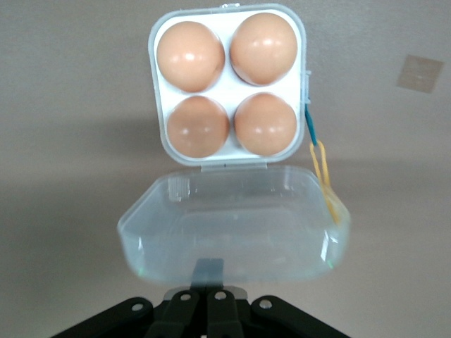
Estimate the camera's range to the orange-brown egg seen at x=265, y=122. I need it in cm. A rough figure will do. 17 centimetres or so.
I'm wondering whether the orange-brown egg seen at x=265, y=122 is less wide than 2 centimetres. nope
